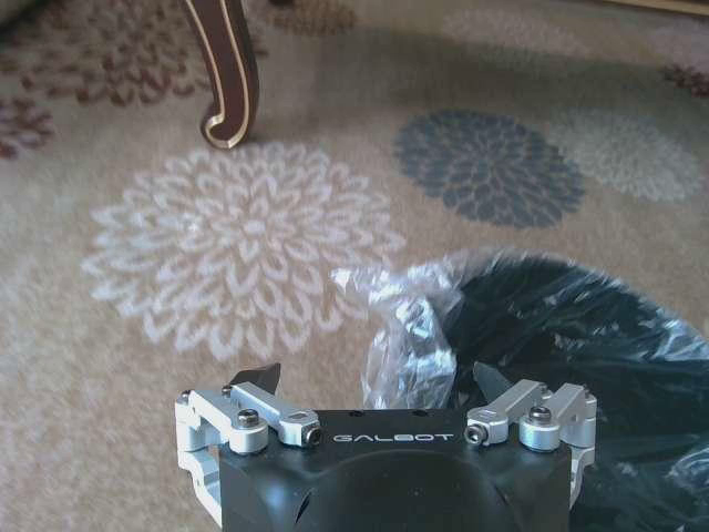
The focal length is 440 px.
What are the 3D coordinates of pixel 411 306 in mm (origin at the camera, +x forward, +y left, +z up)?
(248, -31, -19)

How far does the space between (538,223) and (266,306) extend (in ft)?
1.590

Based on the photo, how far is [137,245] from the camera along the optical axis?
60.7 cm

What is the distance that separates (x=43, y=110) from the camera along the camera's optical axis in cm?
77.8

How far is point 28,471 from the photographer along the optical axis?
413mm

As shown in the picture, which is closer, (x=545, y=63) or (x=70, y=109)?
(x=70, y=109)

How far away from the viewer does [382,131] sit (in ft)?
2.861

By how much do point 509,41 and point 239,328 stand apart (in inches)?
46.90

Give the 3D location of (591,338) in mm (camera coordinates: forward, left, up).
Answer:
(334, -180, -51)

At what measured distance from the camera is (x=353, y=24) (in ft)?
3.937

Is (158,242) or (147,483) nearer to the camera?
(147,483)

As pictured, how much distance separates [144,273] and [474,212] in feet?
1.712

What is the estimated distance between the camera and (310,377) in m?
0.514

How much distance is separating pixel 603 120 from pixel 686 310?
0.560 m

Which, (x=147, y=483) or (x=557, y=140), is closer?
(x=147, y=483)

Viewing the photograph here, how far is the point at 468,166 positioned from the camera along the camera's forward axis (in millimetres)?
832

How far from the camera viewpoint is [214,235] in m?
0.638

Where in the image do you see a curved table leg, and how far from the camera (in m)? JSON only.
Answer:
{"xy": [226, 79], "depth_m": 0.680}
